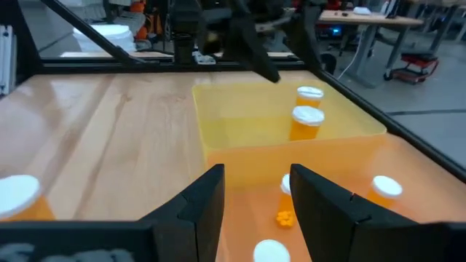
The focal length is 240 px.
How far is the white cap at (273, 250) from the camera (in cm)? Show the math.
Actual size: about 2.4 cm
Edge pixels: (254, 250), (287, 250)
Apparent size = 287 - 254 = 33 px
Distance from the camera = focal length * actual size / apparent size = 240 * 2.4 / 33 = 17.5 cm
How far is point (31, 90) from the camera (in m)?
0.495
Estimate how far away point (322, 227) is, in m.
0.075
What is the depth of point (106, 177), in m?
0.307
